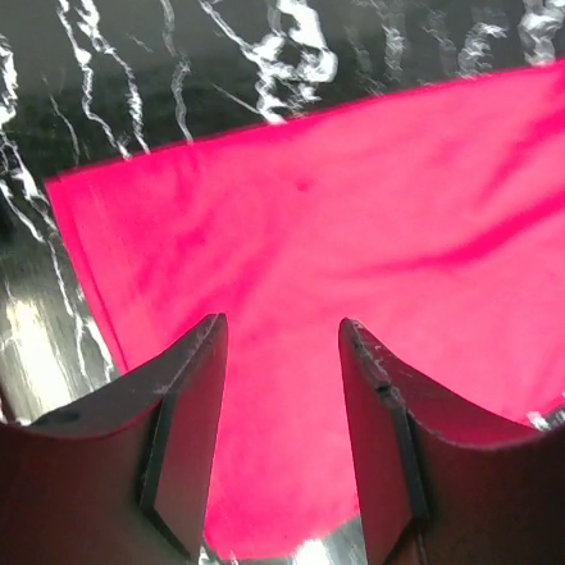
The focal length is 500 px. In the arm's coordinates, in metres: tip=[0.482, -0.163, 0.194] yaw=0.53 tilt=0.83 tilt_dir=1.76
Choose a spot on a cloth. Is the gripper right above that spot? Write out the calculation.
Cloth: at (501, 222)
Where the gripper would land: (187, 266)
Offset right in the picture ≈ 0.242 m
Offset up in the picture ≈ 0.030 m
Picture right, in the arm's axes = (cos(yaw), sin(yaw)) = (cos(0.53), sin(0.53)) = (0.863, 0.506)
Picture up, in the arm's axes = (-sin(yaw), cos(yaw)) = (-0.506, 0.863)
Move = offset right × picture right + offset up × picture up = 0.242 × (0.863, 0.506) + 0.030 × (-0.506, 0.863) = (0.194, 0.148) m
Target = tip + move = (0.482, -0.163) + (0.194, 0.148) = (0.676, -0.015) m
Distance to move = √(0.194² + 0.148²) = 0.244 m
Lined up (within 0.02 m)? 0.244 ≥ 0.02, so no
